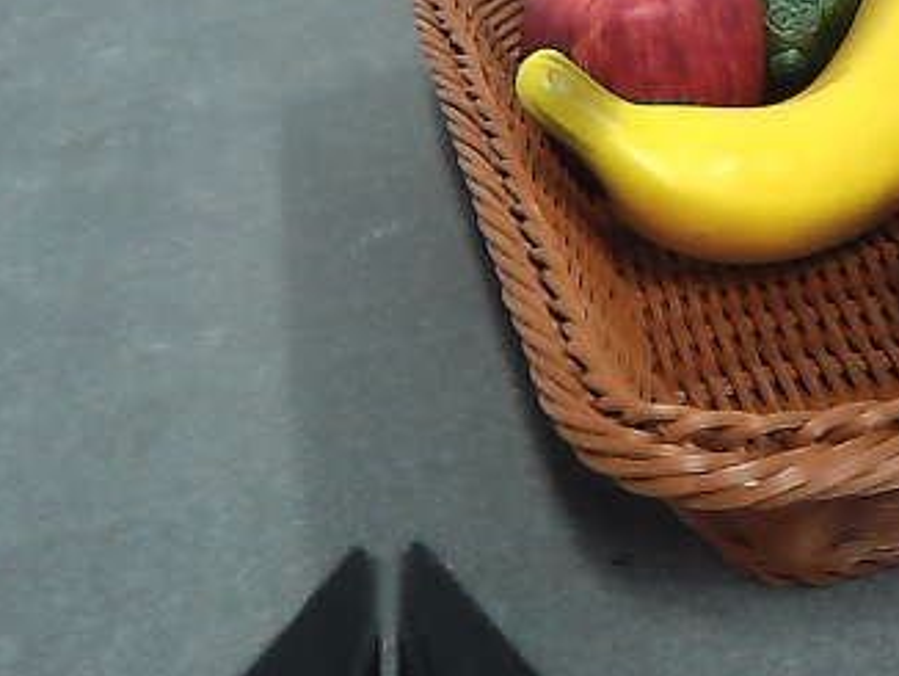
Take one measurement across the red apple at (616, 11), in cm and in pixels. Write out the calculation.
Real size ≈ 6.5 cm
Opposite edges: (525, 11), (762, 11)
Size in the image = 762 - 525 = 237 px
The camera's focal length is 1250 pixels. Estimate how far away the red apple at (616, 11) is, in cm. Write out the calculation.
Depth = focal length * real size / size in the image = 1250 * 6.5 / 237 = 34.3 cm
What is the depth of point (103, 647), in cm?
28.1
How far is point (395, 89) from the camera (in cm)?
49.6
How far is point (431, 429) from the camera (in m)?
0.32
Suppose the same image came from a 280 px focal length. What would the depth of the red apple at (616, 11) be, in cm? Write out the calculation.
Depth = focal length * real size / size in the image = 280 * 6.5 / 237 = 7.7 cm
